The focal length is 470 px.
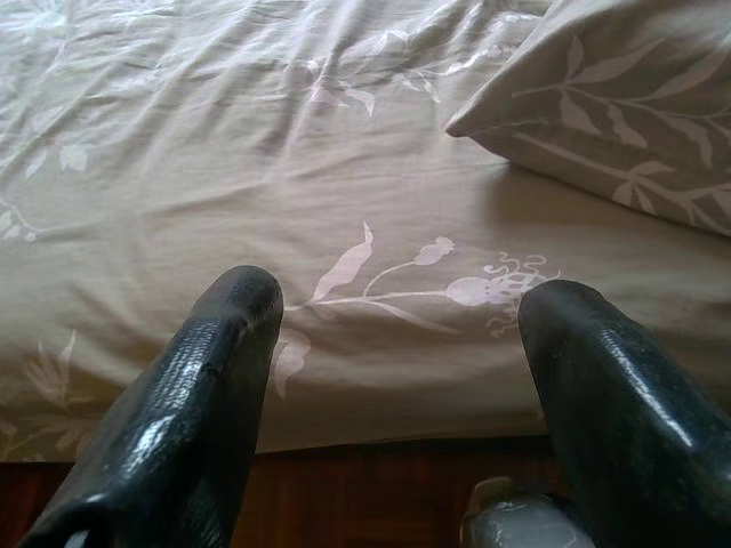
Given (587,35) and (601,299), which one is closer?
(601,299)

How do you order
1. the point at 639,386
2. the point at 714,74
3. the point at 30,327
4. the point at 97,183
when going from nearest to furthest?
the point at 639,386
the point at 714,74
the point at 30,327
the point at 97,183

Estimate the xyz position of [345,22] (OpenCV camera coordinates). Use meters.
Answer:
(-0.021, -0.246, 0.441)

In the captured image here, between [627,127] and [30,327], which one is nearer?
[627,127]

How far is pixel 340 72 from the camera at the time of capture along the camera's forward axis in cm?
41.2

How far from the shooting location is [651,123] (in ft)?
0.904

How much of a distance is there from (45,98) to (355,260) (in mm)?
387

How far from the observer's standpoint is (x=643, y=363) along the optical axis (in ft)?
0.210

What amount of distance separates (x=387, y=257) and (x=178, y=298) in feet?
0.525

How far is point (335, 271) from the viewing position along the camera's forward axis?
13.01 inches

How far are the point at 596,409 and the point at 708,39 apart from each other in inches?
10.61

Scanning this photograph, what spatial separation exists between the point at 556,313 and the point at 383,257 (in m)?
0.245

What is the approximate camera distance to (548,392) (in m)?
0.089

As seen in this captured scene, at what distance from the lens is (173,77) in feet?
1.463

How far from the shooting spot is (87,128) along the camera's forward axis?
43.4 cm

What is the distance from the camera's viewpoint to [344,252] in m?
0.335

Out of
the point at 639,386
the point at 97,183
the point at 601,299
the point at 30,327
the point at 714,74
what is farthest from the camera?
the point at 97,183

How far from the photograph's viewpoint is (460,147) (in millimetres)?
358

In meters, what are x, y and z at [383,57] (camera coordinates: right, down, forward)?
(0.015, -0.196, 0.411)

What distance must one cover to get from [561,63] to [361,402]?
10.31 inches

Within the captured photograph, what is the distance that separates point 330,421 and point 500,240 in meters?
0.189

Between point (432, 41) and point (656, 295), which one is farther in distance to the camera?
point (432, 41)

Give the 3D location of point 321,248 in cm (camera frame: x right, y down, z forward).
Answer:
(-3.4, -1.9, 34.0)
